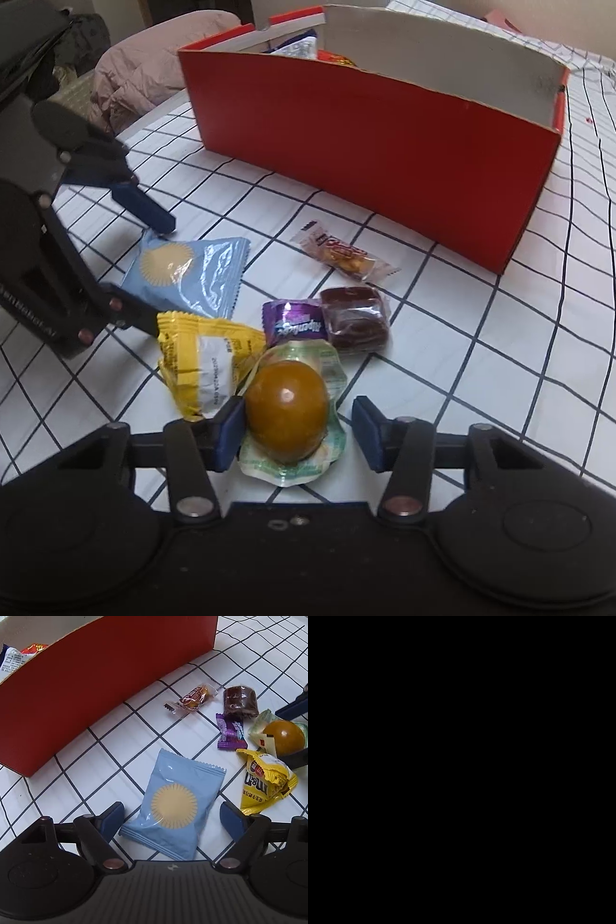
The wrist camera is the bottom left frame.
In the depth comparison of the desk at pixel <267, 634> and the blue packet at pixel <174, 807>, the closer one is the blue packet.
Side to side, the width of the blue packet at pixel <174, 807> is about 54 millimeters.
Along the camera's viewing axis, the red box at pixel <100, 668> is 147 millimeters out.
